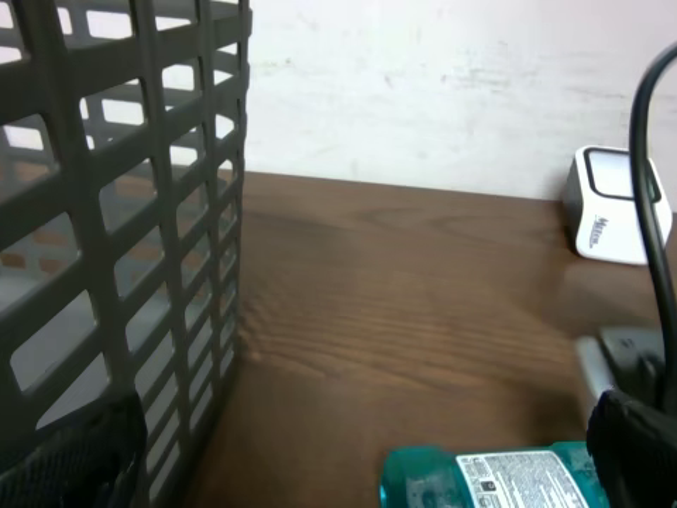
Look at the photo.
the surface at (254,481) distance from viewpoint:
253 millimeters
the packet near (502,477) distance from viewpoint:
219 millimeters
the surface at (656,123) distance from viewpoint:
519 millimeters
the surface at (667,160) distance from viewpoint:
538 millimeters
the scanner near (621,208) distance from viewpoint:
429 millimeters
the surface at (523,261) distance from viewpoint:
457 millimeters
